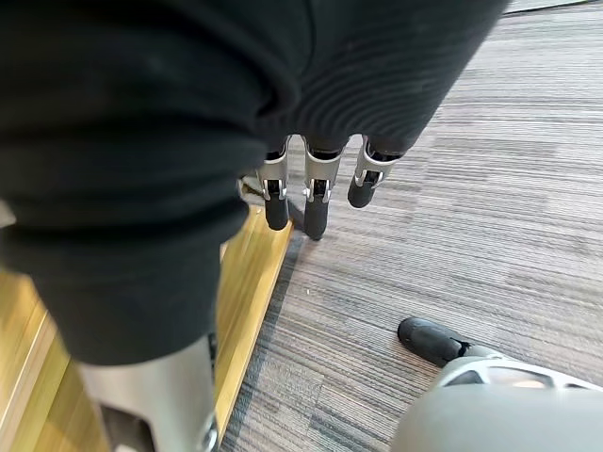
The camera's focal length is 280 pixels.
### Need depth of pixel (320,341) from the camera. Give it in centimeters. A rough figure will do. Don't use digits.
Fifty-eight centimetres

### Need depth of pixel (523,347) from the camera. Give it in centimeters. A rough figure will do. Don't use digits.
Forty-four centimetres

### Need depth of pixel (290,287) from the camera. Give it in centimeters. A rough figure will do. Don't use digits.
Sixty-four centimetres

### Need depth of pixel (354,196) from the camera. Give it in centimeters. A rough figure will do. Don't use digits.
Sixteen centimetres

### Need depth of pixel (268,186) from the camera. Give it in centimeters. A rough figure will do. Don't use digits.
Fourteen centimetres

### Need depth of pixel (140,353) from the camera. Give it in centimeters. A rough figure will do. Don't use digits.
Five centimetres

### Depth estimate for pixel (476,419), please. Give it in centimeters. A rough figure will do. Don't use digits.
Thirteen centimetres

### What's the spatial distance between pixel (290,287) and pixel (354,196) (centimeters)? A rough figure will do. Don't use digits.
Fifty centimetres

